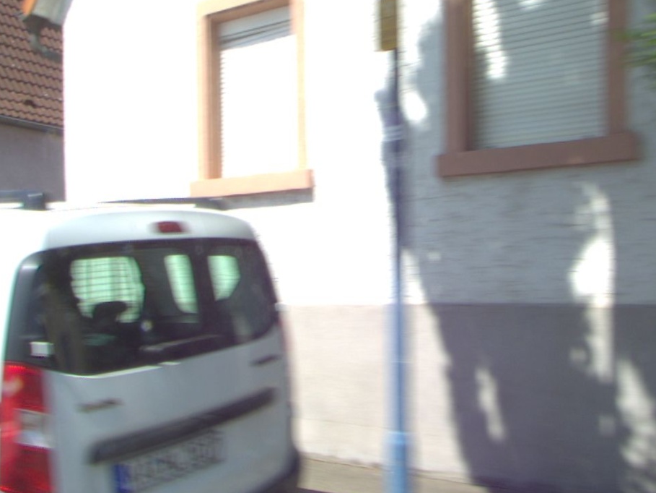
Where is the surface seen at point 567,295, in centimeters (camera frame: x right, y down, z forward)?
(150, 30, 435)

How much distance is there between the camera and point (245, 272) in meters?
3.48

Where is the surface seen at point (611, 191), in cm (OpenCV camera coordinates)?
(171, -31, 421)

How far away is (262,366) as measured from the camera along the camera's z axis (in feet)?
10.8

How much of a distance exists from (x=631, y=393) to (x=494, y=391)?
847 millimetres

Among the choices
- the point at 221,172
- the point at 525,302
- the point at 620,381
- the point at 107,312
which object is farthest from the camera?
the point at 221,172

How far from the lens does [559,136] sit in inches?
179

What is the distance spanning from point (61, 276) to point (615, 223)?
3163mm

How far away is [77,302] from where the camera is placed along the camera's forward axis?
257cm

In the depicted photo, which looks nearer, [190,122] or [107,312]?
[107,312]

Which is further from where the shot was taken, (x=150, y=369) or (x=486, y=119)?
(x=486, y=119)

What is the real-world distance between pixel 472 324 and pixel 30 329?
2938 mm

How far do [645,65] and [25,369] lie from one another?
2.24m

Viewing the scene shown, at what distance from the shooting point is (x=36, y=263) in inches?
100

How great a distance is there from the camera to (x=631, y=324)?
4.07 metres

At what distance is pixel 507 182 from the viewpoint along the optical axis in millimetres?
4573

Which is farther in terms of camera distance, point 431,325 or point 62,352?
point 431,325

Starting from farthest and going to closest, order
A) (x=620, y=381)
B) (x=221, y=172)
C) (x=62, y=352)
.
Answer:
(x=221, y=172)
(x=620, y=381)
(x=62, y=352)

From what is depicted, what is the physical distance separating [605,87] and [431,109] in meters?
1.14

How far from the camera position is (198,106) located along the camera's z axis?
610cm

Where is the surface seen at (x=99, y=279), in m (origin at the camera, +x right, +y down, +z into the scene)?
(-0.83, 0.12, 2.62)

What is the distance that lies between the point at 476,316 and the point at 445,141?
3.79ft

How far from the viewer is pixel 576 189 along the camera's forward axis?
4.32 m
